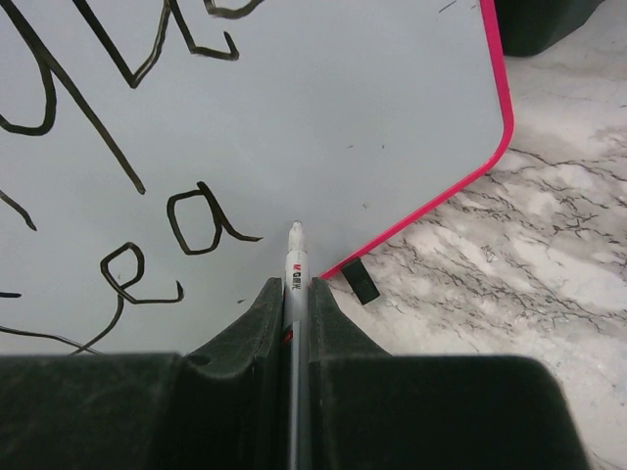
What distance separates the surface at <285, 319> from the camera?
I'd say 12.5 cm.
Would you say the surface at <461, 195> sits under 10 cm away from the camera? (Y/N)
N
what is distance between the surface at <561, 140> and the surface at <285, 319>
I get 22.2 cm.
